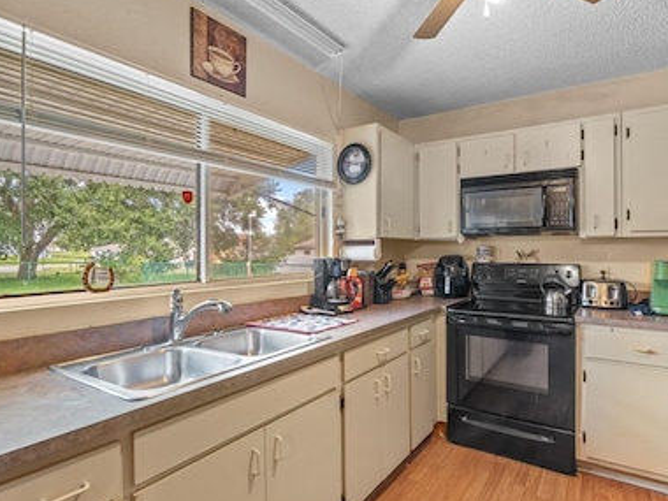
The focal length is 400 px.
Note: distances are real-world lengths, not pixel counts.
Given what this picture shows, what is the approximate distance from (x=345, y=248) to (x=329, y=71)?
1.17 metres

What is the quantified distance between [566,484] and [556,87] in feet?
8.29

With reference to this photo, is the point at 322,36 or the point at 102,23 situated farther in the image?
the point at 322,36

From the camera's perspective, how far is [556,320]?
2143 millimetres

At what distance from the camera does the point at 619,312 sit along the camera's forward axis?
7.21ft

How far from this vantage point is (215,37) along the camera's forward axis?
200cm

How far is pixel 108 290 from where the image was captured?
1.67 meters

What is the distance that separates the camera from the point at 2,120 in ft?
4.70

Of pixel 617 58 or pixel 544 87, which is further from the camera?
pixel 544 87

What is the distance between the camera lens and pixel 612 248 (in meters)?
2.55

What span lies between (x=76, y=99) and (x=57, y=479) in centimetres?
129

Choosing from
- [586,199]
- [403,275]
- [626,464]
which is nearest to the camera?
[626,464]

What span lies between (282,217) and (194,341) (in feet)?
3.17

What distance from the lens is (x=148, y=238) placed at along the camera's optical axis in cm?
188

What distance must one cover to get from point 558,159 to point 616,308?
101cm

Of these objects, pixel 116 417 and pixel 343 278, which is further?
pixel 343 278

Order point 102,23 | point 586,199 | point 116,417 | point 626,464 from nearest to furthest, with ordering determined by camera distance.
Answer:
point 116,417 → point 102,23 → point 626,464 → point 586,199

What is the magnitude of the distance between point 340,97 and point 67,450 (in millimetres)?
2489

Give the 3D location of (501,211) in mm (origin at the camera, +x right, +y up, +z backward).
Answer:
(1187, 272, -2699)

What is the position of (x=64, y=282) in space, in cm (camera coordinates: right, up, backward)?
(-98, -12, -160)

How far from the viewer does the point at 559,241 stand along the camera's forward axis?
2.74m

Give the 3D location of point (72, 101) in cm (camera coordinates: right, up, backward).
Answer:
(-94, 55, -159)

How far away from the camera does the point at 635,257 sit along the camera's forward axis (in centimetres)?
247
